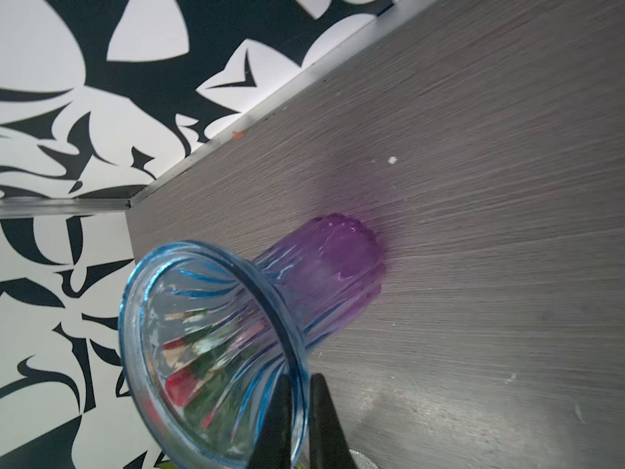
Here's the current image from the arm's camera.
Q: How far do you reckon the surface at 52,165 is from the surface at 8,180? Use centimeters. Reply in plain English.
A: Around 10.1 centimeters, point to point.
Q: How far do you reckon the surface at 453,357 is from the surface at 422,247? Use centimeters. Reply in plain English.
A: Around 10.4 centimeters, point to point.
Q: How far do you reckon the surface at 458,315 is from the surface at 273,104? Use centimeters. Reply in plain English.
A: Around 32.9 centimeters, point to point.
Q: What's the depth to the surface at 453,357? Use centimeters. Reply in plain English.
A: It's about 26.0 centimeters away.
